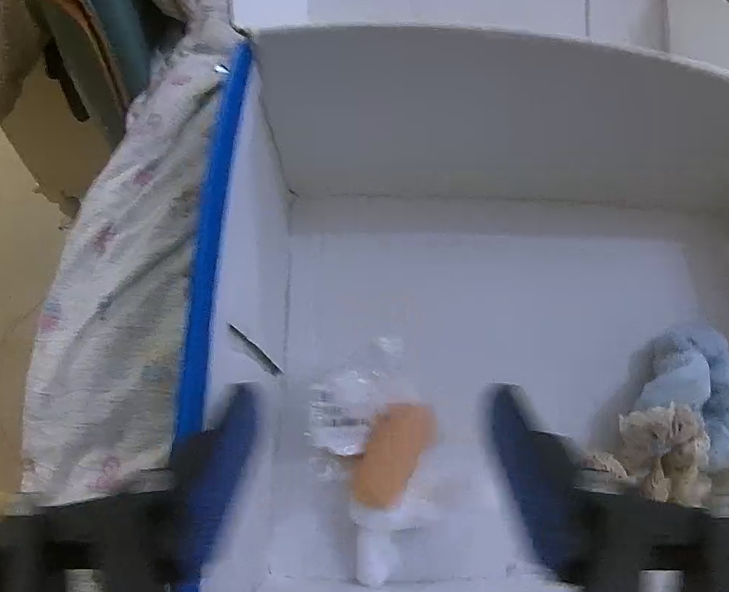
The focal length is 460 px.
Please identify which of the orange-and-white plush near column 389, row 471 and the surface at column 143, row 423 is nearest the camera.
the orange-and-white plush near column 389, row 471
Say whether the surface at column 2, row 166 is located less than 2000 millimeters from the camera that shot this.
yes
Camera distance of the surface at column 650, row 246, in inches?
roughly 9.9 inches
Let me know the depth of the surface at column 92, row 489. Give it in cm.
roughly 21.4 centimeters
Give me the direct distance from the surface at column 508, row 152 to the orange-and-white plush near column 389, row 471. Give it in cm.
roughly 17.0 centimeters
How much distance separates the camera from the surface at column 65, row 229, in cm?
roughly 93.5 centimeters
